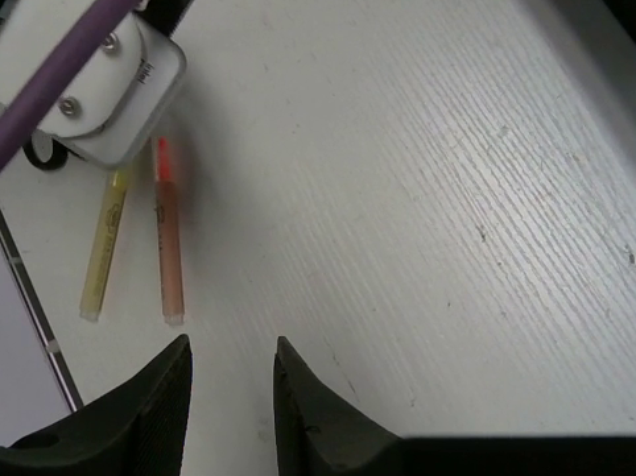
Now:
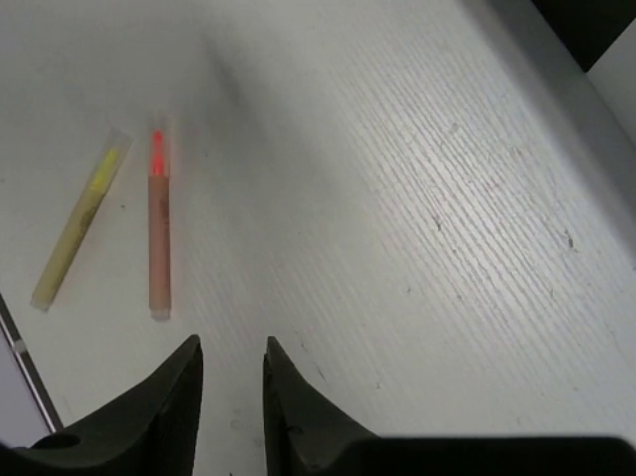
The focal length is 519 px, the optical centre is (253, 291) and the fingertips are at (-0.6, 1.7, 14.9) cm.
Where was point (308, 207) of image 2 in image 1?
[342, 214]
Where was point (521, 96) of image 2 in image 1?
[580, 96]
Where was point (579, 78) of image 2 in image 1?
out of view
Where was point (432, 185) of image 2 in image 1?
[477, 192]
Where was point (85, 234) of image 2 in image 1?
[116, 234]
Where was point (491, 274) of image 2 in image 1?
[540, 291]
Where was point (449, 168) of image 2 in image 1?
[496, 174]
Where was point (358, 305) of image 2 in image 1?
[393, 318]
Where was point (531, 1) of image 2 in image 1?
out of view
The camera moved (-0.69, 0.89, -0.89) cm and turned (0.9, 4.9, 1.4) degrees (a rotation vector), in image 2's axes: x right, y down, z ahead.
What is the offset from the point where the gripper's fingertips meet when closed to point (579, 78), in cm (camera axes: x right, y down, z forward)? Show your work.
Match in image 1: out of view, so can't triangulate
Estimated depth ≈ 24.7 cm
Right of the camera ≈ 15.8 cm
Down from the camera ≈ -10.3 cm
From the fingertips = (right, down, depth) - fingertips = (15.8, -10.3, 24.7) - (-0.6, 1.7, 14.9) = (16.4, -12.0, 9.8) cm
Between the fingers? no
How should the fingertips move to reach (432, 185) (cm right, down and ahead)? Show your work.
Match in image 1: (477, 192)
Lens distortion: small
Without the rotation = (477, 192) rotated by (-0.9, -4.9, -1.4) degrees = (423, 199)
Parallax in y = 199 - 185 = 14 px
Pixels from centre = 199 - 291 = -92 px
Depth = (focal length · move down - pixels from centre · move ahead) / parallax = (519 · 0.89 - (-92) · (-0.89)) / 14 = (461.91 - 81.88) / 14 = 380.03 / 14 = 27.1 cm
Right of the camera = (x - centre x) · depth / focal length = (432 - 253) · 27.1 / 519 = 9.3 cm
Down from the camera = (y - centre y) · depth / focal length = (185 - 291) · 27.1 / 519 = -5.5 cm
From the fingertips = (right, down, depth) - fingertips = (9.3, -5.5, 27.1) - (-0.6, 1.7, 14.9) = (9.9, -7.2, 12.2) cm
Between the fingers? no
